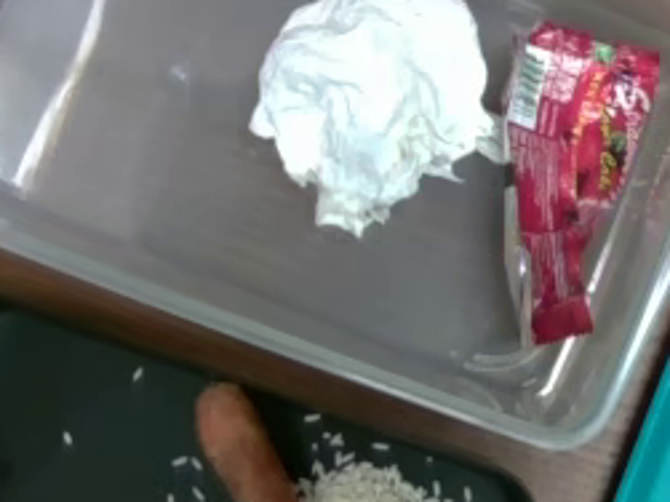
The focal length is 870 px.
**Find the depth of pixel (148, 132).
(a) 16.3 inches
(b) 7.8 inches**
a

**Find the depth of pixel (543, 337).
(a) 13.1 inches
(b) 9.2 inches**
a

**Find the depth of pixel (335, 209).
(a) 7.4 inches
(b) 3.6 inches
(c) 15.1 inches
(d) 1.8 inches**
c

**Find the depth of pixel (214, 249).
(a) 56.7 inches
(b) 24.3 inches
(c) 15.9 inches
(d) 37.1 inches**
c

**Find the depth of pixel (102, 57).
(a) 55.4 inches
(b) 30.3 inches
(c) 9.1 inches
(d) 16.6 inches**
d

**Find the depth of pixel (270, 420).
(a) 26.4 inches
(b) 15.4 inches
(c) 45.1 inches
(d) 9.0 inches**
b

